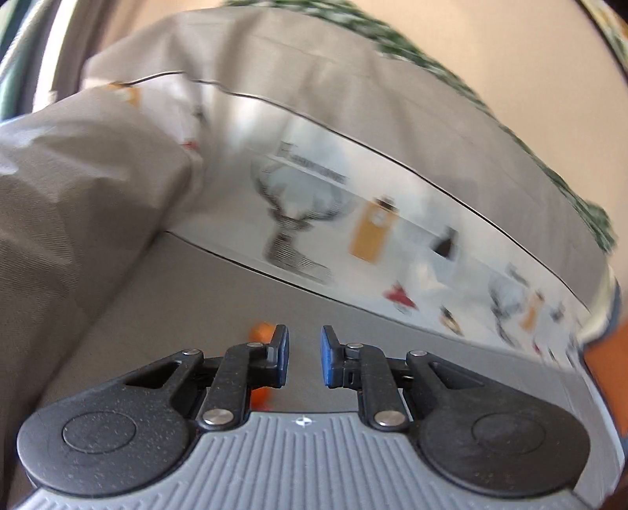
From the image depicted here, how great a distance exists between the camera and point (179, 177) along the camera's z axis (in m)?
0.298

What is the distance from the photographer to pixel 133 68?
1.197 feet

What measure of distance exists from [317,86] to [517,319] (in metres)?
0.797

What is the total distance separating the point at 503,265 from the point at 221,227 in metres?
0.662

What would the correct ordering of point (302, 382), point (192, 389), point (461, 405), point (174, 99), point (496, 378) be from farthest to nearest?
point (496, 378) > point (174, 99) > point (302, 382) > point (192, 389) > point (461, 405)

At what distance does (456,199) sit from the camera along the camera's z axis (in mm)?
550

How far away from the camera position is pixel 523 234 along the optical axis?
0.598 meters

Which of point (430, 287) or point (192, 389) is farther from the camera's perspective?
point (430, 287)

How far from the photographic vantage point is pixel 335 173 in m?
0.514

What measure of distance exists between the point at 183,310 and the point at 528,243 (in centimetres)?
79.1

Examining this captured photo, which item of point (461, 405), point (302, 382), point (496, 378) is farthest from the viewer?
point (496, 378)

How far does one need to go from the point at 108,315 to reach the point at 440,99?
65.3 cm

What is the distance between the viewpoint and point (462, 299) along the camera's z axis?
623mm

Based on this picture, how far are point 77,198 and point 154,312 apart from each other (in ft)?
0.534

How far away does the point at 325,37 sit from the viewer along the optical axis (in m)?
0.425

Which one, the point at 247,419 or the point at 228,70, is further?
the point at 228,70

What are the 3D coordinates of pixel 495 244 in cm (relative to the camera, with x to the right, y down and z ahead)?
(45.6, -4.3, 59.7)

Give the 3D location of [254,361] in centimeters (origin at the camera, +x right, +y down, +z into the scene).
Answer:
(-1.9, 3.7, 10.2)

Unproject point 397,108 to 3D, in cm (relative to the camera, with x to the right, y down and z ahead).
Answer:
(17.2, -29.0, 47.8)

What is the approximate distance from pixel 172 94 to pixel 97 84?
0.449 ft

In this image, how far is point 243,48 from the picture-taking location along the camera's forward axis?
1.335 ft

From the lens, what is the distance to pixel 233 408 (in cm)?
6.4

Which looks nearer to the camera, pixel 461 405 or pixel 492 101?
pixel 461 405
